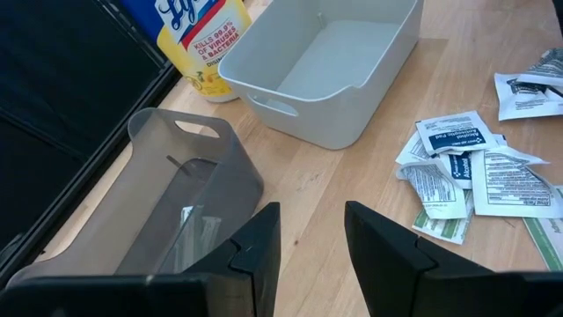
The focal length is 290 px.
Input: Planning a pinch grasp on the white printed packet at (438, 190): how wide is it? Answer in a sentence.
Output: Measured across, the white printed packet at (438, 190) comes to 3 cm.
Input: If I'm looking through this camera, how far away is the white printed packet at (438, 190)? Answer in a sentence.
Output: From where the picture was taken, the white printed packet at (438, 190) is about 21 cm away.
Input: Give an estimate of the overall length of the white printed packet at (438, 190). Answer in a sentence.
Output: The actual length of the white printed packet at (438, 190) is close to 5 cm.
